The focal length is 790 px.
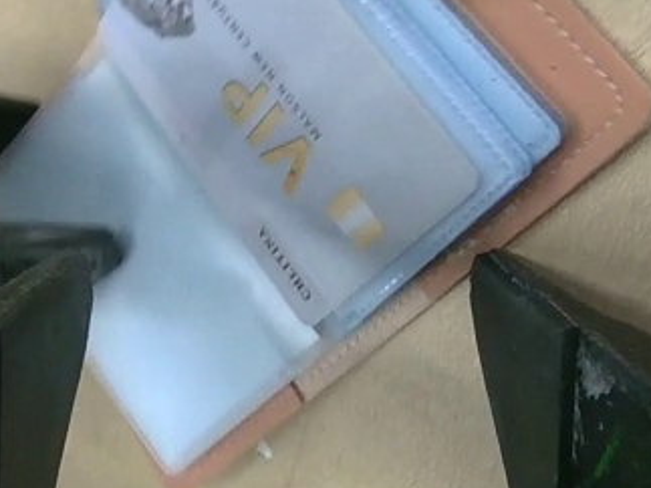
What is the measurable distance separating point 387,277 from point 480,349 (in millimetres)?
22

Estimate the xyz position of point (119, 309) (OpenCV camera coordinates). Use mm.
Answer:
(-53, 17, 205)

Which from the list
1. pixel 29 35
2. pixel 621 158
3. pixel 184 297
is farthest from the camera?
pixel 29 35

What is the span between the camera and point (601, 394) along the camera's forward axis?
3.73 inches

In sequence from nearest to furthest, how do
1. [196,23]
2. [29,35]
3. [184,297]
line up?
[196,23], [184,297], [29,35]

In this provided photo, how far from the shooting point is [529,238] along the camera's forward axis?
0.148 metres

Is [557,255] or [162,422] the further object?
[162,422]

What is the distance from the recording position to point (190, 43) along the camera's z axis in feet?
0.539

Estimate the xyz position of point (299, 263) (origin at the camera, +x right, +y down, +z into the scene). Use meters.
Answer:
(-0.006, 0.004, 0.164)

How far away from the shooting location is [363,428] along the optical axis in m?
0.186

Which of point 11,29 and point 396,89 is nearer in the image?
point 396,89

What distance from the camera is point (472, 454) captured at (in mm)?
170

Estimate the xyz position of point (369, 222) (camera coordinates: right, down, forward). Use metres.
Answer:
(0.008, -0.004, 0.151)

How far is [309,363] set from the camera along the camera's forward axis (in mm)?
179

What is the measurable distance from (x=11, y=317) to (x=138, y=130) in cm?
8.7

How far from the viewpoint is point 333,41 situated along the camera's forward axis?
14.4 cm

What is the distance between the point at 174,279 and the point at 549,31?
10.4 centimetres

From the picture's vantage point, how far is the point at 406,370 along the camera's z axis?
0.174 metres

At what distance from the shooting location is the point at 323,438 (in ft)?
0.641

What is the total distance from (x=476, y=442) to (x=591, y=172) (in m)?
0.063

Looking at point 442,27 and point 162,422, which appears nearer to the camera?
point 442,27
